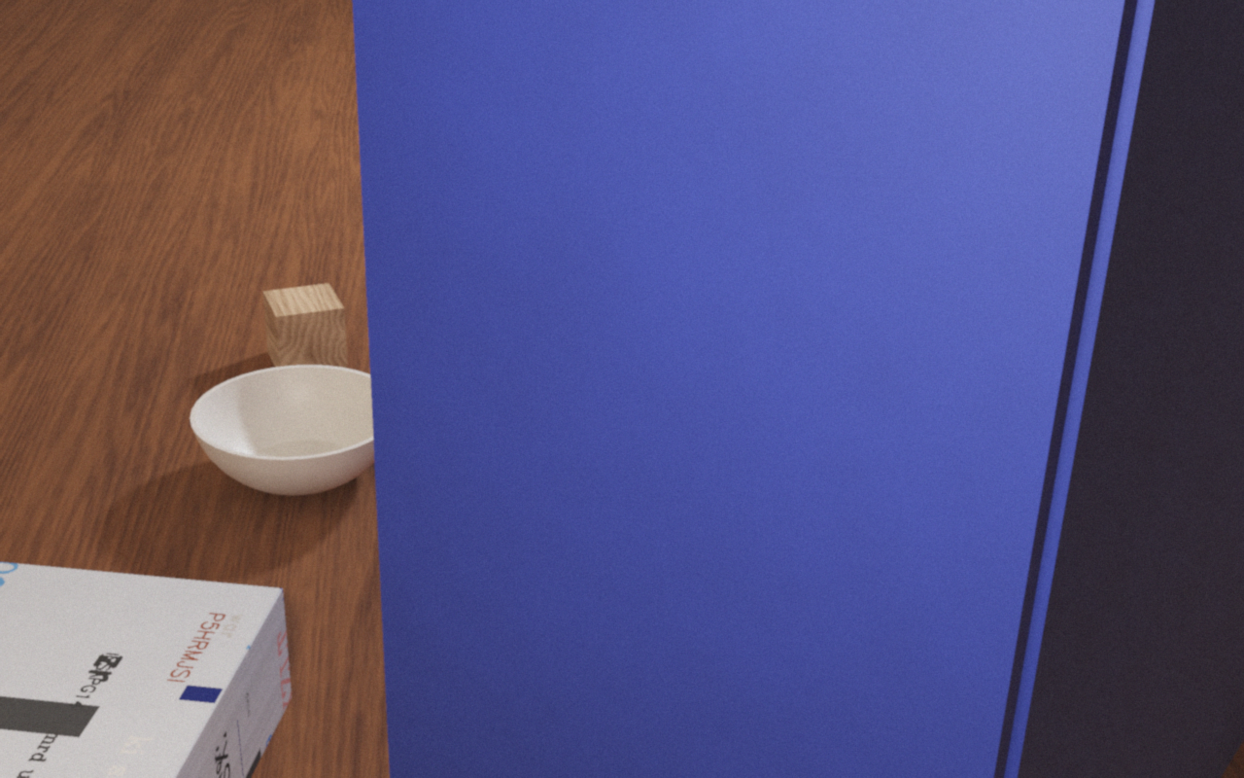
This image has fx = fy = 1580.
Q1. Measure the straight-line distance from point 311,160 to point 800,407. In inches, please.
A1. 44.0 in

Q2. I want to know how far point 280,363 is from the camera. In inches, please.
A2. 41.1 in

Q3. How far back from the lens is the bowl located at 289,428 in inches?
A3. 38.1 in

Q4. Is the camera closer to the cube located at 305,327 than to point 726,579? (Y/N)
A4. N

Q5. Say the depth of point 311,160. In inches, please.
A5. 57.4 in

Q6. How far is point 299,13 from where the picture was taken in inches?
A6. 77.8 in

